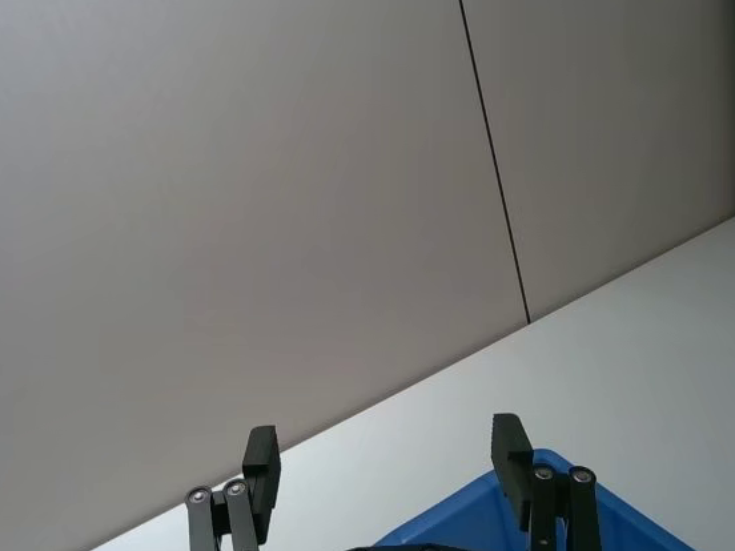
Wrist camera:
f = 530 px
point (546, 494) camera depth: 153 mm
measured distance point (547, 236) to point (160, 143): 467 mm
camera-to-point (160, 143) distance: 461 mm
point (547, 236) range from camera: 668 mm
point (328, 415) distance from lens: 581 mm
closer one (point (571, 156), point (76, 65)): point (76, 65)
